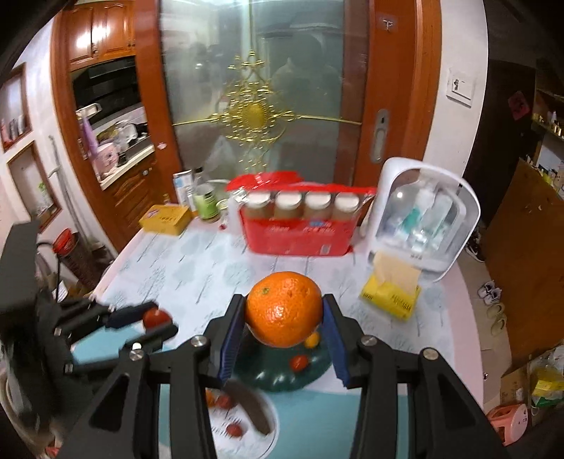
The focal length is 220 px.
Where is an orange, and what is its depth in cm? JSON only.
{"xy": [284, 308], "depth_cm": 10.4}
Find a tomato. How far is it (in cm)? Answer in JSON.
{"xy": [155, 316], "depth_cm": 15.8}
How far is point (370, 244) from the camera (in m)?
0.50
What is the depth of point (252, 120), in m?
0.55
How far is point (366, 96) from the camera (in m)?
0.42
